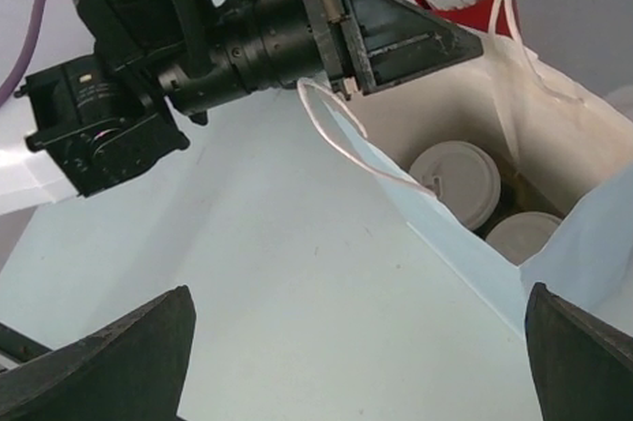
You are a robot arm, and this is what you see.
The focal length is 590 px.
Could you estimate how far the white lid at (x=453, y=168) is from the fingertips of the gripper?
[A] 42.1 cm
[B] 28.5 cm

A

